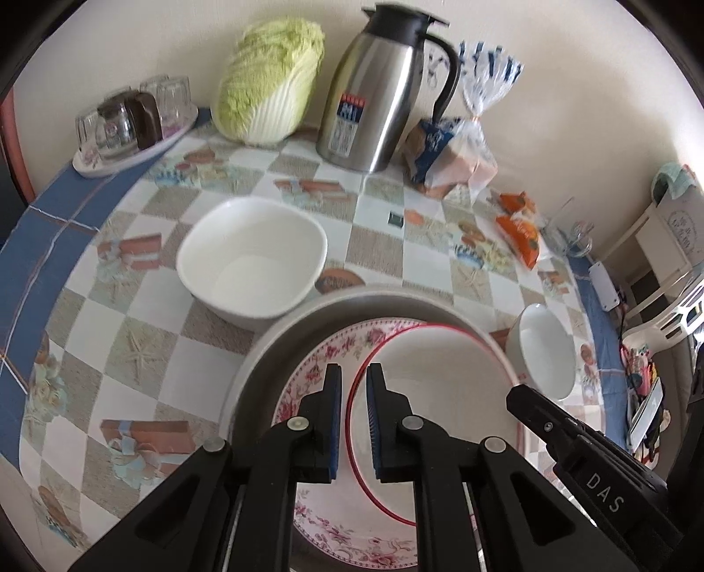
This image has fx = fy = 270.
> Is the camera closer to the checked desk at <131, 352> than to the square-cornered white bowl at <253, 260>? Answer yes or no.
Yes
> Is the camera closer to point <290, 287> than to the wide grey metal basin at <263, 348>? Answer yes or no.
No
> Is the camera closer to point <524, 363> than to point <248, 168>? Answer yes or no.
Yes
